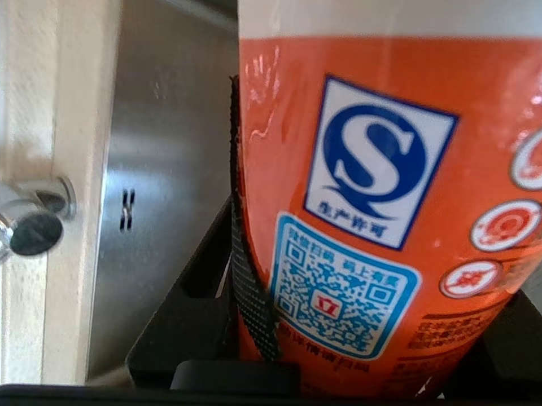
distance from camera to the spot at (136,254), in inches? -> 18.7 in.
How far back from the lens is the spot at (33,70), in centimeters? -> 42.1 cm.
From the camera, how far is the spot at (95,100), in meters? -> 0.385 m.
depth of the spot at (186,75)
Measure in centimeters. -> 43.6 cm.
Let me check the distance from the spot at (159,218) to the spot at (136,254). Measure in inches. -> 2.1 in.
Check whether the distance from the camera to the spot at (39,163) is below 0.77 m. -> Yes.
